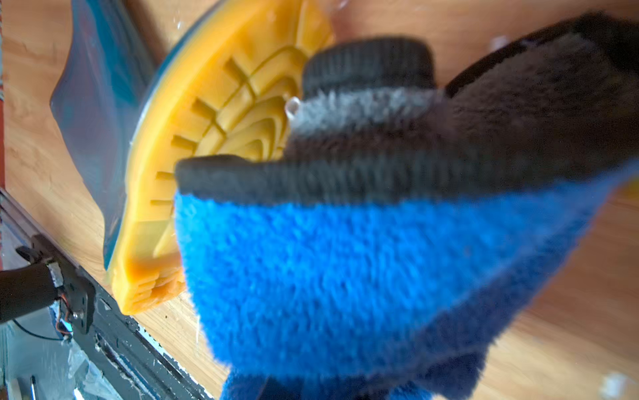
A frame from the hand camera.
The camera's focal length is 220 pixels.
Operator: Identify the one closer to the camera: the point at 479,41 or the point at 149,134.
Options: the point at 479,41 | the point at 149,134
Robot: the point at 149,134
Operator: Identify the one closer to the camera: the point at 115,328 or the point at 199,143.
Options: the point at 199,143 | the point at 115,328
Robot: the point at 199,143
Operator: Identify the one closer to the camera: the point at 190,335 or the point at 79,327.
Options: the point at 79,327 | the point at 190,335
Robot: the point at 190,335
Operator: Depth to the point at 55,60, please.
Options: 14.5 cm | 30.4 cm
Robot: 30.4 cm
